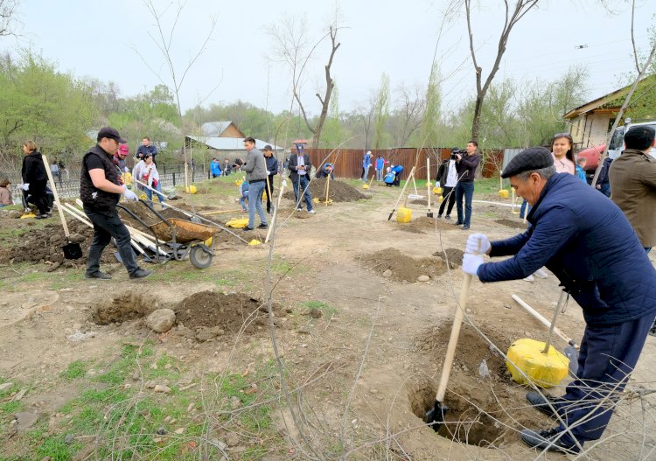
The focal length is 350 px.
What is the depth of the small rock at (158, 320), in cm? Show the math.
Endpoints: (144, 321), (175, 320)
Real size ≈ 28.7 cm
Apparent size = sqrt((175 - 144)^2 + (321 - 320)^2) = 31 px
Distance = focal length * real size / apparent size = 350 * 28.7 / 31 = 324.0 cm
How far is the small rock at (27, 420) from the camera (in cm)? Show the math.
Endpoints: (15, 416), (39, 416)
Real size ≈ 15.4 cm
Apparent size = 39 - 15 = 24 px
Distance = focal length * real size / apparent size = 350 * 15.4 / 24 = 224.6 cm
